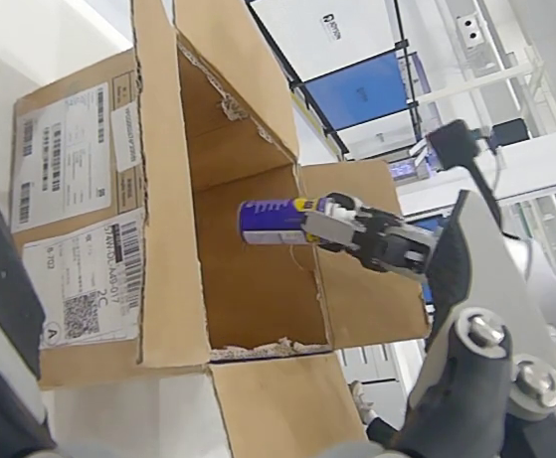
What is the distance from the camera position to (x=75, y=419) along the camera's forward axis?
39.1cm

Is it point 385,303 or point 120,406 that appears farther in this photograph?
point 385,303

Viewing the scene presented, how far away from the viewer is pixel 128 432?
1.493ft

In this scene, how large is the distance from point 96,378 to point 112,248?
0.081 meters

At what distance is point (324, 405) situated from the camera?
0.437m

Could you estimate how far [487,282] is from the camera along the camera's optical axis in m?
0.101

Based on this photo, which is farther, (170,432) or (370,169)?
(370,169)

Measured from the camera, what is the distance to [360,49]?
12.629 ft

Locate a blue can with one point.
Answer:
(275,222)

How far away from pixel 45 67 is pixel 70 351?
0.895 ft

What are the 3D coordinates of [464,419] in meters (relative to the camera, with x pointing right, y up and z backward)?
(0.026, -0.027, -0.074)

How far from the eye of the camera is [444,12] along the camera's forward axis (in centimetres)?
610.3

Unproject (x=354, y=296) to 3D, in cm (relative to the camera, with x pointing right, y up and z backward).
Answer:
(9.0, -7.9, -59.6)

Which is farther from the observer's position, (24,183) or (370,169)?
(370,169)

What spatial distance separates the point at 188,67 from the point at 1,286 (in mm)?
327

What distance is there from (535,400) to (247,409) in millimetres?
237

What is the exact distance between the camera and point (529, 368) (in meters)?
0.086

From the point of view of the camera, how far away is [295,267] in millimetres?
607
